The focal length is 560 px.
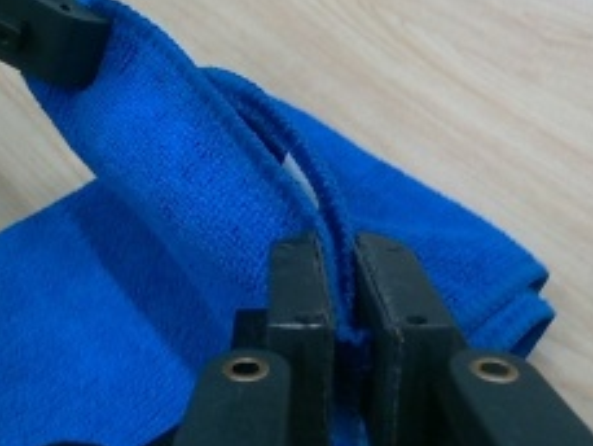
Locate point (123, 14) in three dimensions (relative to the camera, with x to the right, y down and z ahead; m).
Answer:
(-0.046, -0.055, 0.149)

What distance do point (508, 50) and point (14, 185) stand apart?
232mm

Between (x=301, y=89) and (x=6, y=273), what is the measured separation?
147mm

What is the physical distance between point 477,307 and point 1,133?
0.219 metres

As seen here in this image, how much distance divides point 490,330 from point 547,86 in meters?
0.159

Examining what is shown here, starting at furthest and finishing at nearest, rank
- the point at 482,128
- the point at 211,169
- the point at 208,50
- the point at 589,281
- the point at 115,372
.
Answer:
the point at 208,50
the point at 482,128
the point at 589,281
the point at 115,372
the point at 211,169

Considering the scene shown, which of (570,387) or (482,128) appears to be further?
(482,128)

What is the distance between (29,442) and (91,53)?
0.341 feet

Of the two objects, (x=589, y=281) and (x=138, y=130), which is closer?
(x=138, y=130)

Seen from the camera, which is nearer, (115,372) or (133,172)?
(133,172)

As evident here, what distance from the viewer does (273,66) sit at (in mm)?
274

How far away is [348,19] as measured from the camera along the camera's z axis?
0.298 meters

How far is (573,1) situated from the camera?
0.979 feet

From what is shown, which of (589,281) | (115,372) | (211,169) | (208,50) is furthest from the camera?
(208,50)

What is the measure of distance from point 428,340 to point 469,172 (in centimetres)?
16.1

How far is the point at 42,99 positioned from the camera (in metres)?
0.162

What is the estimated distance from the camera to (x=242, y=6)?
12.30 inches

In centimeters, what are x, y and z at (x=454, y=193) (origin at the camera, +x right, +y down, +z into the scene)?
(5.9, -1.1, 21.4)

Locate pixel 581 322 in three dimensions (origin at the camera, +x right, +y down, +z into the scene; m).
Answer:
(0.089, 0.031, 0.176)

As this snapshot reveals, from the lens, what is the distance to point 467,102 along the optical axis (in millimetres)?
249

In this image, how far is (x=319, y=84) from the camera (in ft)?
0.862

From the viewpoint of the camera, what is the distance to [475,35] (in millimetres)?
282

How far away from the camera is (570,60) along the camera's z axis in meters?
0.265
